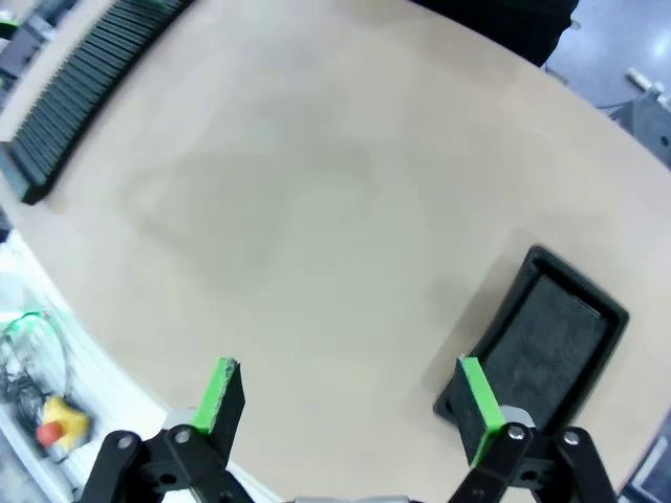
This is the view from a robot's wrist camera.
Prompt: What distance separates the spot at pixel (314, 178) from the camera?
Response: about 39.4 cm

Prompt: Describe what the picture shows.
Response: A gripper with bright green pads on its black fingers is over a tan table that holds a black rectangular tray and a long black slotted rack, with a red and yellow button off to the side.

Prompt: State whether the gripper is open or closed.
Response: The gripper is open, with its two fingers spread apart.

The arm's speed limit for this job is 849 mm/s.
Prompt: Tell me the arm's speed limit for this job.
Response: 849 mm/s

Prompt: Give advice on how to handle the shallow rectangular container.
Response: Grip it firmly by its raised rim and keep it level while lifting.

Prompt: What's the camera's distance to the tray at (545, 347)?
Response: about 33.0 cm

